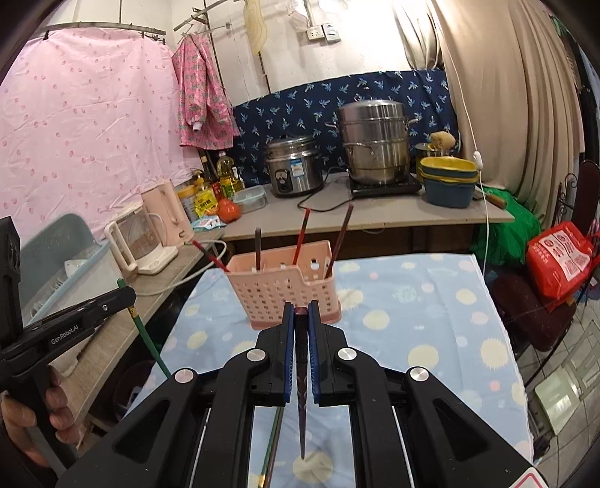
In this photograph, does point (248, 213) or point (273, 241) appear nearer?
point (273, 241)

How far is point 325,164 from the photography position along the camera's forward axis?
1.222 meters

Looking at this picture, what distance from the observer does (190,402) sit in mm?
55

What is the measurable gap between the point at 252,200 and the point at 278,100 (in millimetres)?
584

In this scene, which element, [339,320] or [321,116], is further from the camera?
[321,116]

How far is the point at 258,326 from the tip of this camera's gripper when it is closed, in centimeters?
36.0

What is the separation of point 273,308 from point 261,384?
35.9cm

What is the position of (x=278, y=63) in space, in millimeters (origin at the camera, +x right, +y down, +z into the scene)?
(-129, -1068, 992)

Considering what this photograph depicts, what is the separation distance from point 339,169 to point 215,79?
2.849 ft

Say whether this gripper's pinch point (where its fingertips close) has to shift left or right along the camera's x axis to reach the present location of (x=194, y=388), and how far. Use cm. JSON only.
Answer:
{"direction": "left", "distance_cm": 3.6}

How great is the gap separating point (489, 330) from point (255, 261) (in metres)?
0.470

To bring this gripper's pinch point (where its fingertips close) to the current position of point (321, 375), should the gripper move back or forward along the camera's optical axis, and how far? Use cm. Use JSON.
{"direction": "back", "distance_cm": 5.8}

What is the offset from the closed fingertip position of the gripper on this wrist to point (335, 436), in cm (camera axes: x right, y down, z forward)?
(4.5, 21.6, 11.4)

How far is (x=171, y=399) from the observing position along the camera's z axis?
52 mm

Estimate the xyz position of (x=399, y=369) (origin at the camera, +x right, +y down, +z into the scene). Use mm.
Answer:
(153, 183, 309)

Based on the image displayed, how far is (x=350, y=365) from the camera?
0.234 feet

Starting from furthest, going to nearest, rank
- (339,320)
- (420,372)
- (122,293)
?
(339,320) → (122,293) → (420,372)

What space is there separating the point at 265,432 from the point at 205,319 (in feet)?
1.068

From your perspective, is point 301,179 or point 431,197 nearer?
point 431,197

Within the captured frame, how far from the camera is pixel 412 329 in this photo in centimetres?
36.7

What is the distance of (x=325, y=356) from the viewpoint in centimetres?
8.0

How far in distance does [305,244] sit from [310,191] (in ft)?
2.173

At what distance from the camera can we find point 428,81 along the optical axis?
776 mm

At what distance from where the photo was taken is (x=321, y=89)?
3.134 ft

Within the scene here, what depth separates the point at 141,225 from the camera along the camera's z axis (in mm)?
618

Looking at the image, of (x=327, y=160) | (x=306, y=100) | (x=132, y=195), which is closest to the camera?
(x=132, y=195)

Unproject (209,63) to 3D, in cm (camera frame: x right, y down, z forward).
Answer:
(-49.3, -100.7, 85.7)
